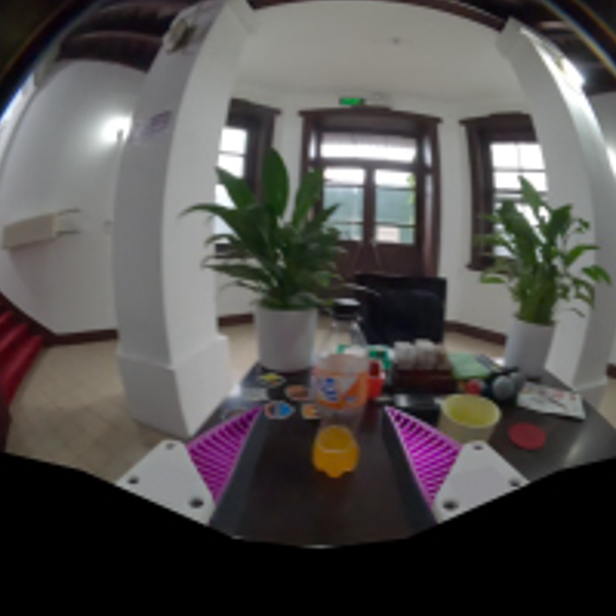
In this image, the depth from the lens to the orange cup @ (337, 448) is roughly 1.1 feet.
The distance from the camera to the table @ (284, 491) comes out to 1.0 feet.
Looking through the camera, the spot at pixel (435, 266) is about 10.5 feet away.
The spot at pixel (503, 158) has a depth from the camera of 8.0 feet.
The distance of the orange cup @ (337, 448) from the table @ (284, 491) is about 0.3 feet.
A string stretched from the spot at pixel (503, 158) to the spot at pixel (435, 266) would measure 6.3 feet.
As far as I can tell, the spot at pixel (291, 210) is 11.4 feet from the camera.
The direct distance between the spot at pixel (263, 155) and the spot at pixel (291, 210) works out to 2.9 feet.
